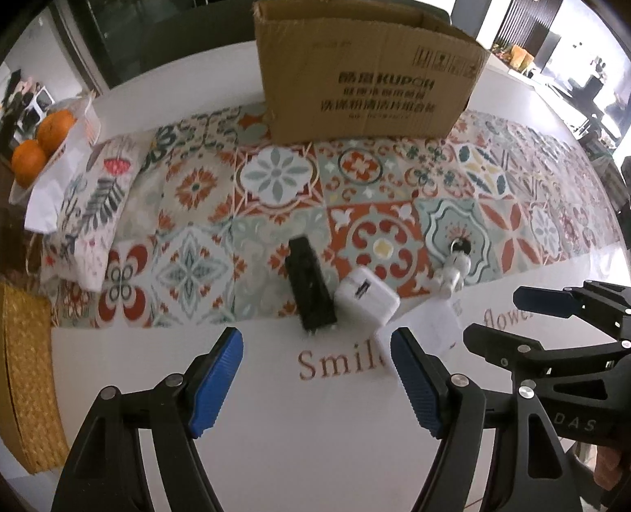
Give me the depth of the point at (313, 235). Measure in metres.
Roughly 0.233 meters from the viewpoint.
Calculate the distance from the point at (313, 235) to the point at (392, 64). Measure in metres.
I get 0.184 meters.
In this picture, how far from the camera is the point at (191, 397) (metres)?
The camera is 0.065 meters from the point at (191, 397).
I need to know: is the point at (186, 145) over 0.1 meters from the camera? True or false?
True.
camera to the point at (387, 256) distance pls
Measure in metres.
It's roughly 0.227 meters from the lens.
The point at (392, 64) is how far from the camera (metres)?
Looks like 0.174 meters.
